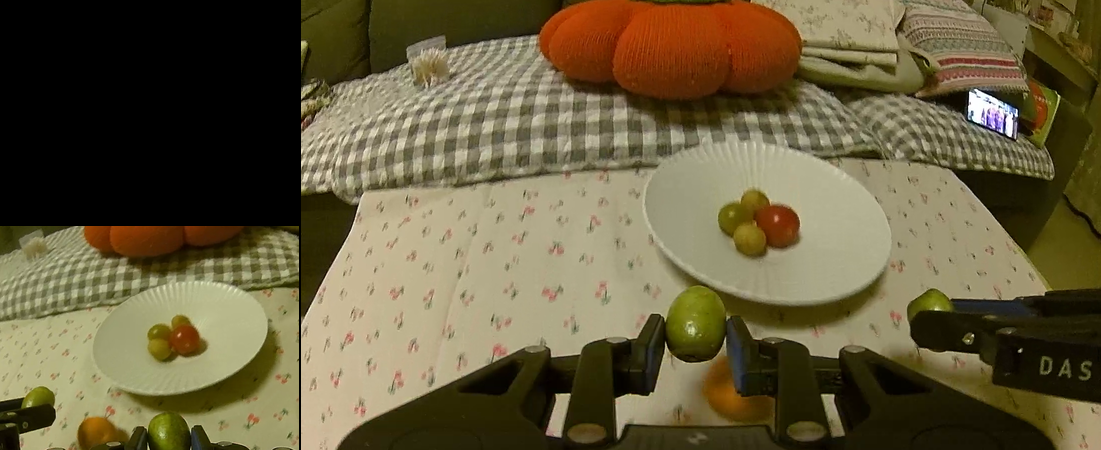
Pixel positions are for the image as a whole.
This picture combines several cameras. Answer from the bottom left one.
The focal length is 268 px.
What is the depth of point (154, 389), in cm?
25.4
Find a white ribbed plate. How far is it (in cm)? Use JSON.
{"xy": [224, 307], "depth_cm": 34.4}
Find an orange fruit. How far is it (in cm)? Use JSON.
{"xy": [99, 432], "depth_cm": 23.8}
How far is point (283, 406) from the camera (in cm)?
25.0
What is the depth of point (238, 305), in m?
0.332
